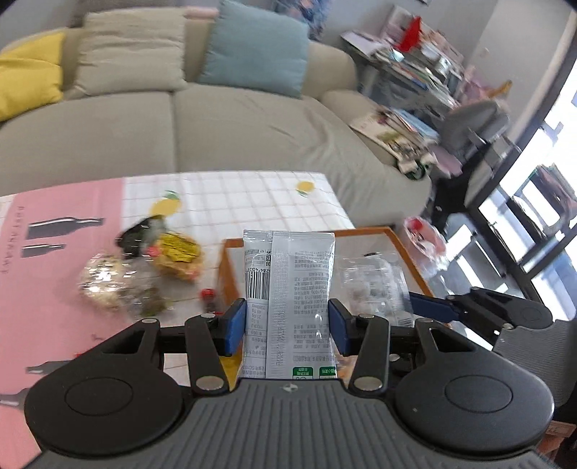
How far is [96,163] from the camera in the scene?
1.594 feet

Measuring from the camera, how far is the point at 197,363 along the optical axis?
0.069 meters

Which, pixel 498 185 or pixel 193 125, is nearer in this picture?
pixel 193 125

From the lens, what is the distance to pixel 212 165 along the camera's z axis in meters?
0.612

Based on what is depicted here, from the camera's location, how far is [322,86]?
1229mm

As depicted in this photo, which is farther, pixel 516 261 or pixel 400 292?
pixel 516 261

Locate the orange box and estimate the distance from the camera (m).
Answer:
(225, 267), 0.323 m

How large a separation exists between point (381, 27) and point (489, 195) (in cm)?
153.8

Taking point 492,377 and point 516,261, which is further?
point 516,261

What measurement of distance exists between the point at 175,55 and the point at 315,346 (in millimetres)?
1081

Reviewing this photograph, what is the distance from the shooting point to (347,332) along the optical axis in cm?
10.6

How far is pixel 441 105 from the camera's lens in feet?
3.336

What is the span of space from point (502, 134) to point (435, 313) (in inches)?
54.30

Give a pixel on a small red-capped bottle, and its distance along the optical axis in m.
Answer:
(208, 298), 0.370 m

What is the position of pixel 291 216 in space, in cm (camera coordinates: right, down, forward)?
(0.0, -5.4, 57.2)

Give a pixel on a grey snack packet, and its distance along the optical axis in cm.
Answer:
[289,289], 14.5 cm

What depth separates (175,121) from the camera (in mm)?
699

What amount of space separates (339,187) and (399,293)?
2.274 ft

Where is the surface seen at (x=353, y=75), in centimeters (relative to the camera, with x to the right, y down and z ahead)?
(35.2, -93.4, 128.0)

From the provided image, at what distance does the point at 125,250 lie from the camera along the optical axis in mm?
373
